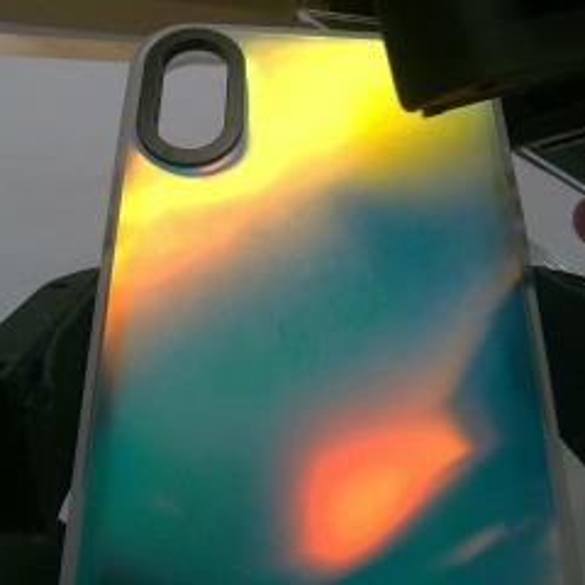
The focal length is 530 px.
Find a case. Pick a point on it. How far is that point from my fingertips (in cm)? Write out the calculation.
Where the fingertips would meet: at (308, 322), depth ≈ 11.2 cm
Case: at (320, 425), depth ≈ 7.6 cm
Ahead = object depth - fingertip depth = 7.6 - 11.2 = -3.6 cm
Right of the fingertips ≈ -0.2 cm
Down from the fingertips ≈ 1.3 cm
Straight-line distance = √(ahead² + right² + down²) = √((-3.6)² + (-0.2)² + 1.3²) = 3.8 cm
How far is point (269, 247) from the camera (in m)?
0.083
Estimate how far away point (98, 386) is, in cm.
7.9
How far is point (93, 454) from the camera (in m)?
0.077
